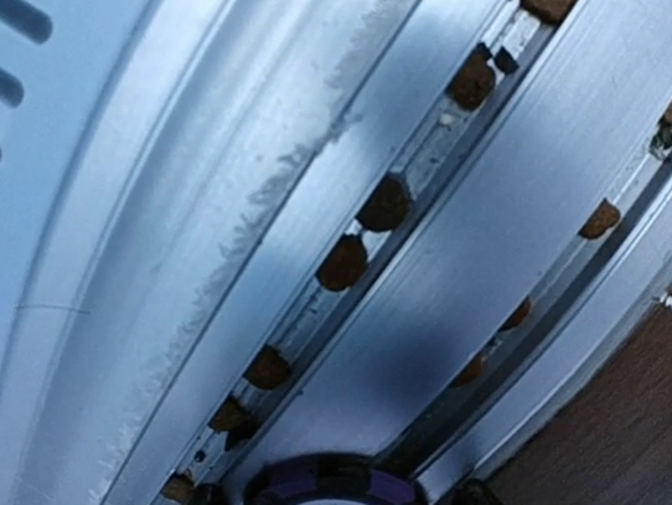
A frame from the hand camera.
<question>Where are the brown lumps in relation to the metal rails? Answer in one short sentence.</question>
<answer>The brown lumps are in the grooves between the metal rails.</answer>
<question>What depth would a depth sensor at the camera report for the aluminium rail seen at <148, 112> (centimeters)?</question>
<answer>Looks like 6.4 centimetres.</answer>
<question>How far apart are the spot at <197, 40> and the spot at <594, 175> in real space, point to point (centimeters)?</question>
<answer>approx 6.0 centimetres</answer>
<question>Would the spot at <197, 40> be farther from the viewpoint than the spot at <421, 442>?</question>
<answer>no</answer>
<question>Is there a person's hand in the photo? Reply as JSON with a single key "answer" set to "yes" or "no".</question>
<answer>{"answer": "no"}</answer>
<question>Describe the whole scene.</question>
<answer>Silvery metal rails run diagonally across the view, with small brown lumps and dark bits of debris sitting in the grooves between them. A pale blue surface with dark slots is at the upper left, and a dark brown surface shows at the lower right. A round dark purple and black object is partly visible at the bottom edge.</answer>
